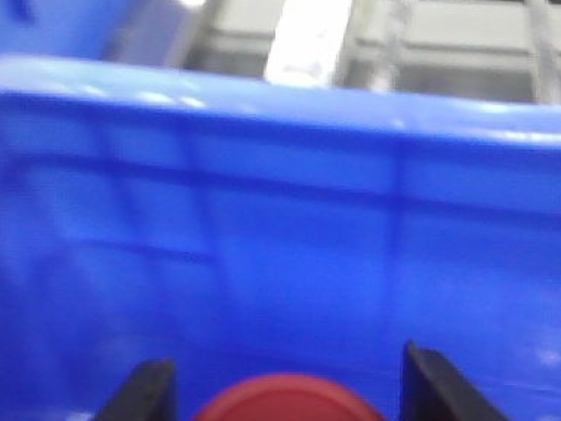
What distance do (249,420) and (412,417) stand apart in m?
0.024

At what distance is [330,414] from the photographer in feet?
0.361

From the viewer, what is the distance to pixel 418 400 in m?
0.102

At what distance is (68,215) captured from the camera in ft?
0.871

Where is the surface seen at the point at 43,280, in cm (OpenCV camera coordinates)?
(-9.1, 2.7, 28.0)

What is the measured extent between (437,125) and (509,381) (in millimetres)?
151

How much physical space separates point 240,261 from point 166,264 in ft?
0.104

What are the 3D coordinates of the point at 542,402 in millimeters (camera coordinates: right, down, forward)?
(110, 81, 310)

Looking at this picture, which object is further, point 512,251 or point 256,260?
point 256,260

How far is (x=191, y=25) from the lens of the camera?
0.473 meters

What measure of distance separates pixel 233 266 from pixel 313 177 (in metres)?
0.065

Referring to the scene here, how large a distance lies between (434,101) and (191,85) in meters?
0.071

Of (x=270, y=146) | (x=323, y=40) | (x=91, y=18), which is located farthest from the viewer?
(x=323, y=40)

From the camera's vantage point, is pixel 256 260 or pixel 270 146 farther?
pixel 256 260

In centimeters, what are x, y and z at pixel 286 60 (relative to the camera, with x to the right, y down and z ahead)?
(0.4, -9.3, 45.3)

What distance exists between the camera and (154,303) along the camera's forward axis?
30.8cm

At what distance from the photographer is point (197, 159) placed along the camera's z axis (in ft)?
0.746

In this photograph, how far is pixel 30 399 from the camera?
0.945ft

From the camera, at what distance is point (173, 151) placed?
8.92 inches

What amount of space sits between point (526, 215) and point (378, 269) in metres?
0.058

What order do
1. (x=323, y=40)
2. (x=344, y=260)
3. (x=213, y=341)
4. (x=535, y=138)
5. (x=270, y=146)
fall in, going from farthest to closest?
(x=323, y=40) → (x=213, y=341) → (x=344, y=260) → (x=270, y=146) → (x=535, y=138)

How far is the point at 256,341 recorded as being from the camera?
31.7 cm

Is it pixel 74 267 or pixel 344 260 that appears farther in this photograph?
pixel 74 267
